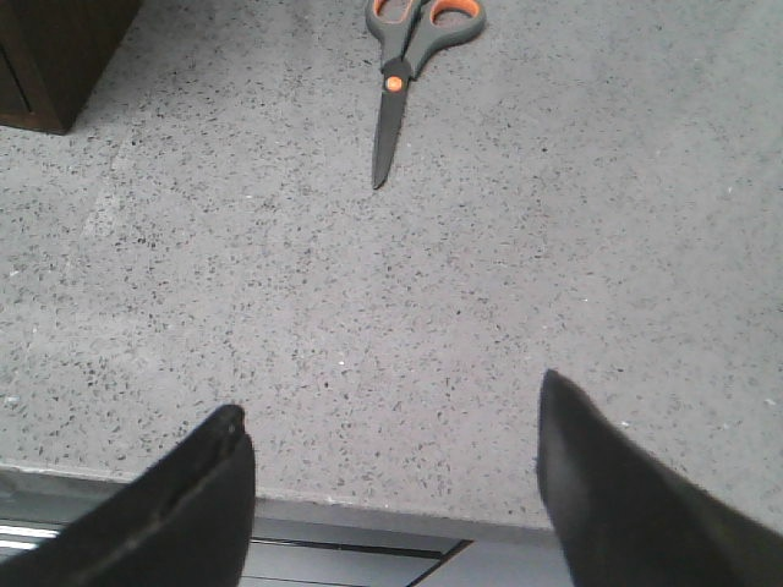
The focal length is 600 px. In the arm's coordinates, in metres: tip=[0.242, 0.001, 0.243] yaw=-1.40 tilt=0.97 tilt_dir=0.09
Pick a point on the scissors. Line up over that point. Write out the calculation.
Scissors: pixel (411, 39)
Spot straight below the gripper: (365, 571)
Error right in the image ~ 0.027 m
Error up in the image ~ 0.315 m
Image right, in the arm's axes = (cos(yaw), sin(yaw)) = (cos(-1.40), sin(-1.40)) = (0.170, -0.985)
Image up, in the arm's axes = (-sin(yaw), cos(yaw)) = (0.985, 0.170)
Move = error right * image right + error up * image up = 0.027 * (0.170, -0.985) + 0.315 * (0.985, 0.170) = (0.315, 0.027) m
Target = tip + move = (0.242, 0.001) + (0.315, 0.027) = (0.557, 0.028) m
Distance to move = sqrt(0.315**2 + 0.027**2) = 0.316 m
Lined up before the move (within 0.02 m)? 0.316 >= 0.02, so no
